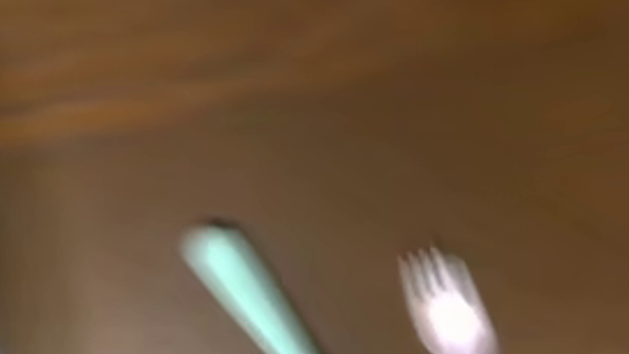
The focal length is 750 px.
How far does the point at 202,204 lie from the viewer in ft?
1.18

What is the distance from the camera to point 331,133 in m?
0.36

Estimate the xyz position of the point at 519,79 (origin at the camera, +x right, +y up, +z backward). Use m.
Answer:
(0.097, 0.047, -0.372)

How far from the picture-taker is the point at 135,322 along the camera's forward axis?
35.6 centimetres

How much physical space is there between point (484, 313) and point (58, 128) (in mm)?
222

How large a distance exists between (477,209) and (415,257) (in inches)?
1.49

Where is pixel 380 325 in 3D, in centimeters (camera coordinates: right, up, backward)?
(3.0, -7.0, -36.5)

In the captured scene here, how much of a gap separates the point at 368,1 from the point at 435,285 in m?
0.14

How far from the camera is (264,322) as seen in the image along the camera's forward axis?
354 millimetres

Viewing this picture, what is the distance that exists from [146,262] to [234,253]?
0.04 meters

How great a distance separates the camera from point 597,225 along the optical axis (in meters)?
0.37

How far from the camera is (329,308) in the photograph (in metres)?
0.36

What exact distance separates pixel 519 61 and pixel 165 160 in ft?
0.58

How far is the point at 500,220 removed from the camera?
37.0 cm

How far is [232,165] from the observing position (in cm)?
36.1

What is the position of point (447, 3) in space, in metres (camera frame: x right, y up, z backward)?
(0.064, 0.085, -0.370)

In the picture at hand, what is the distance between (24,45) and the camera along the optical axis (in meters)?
0.35

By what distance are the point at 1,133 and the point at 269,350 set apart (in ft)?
0.55
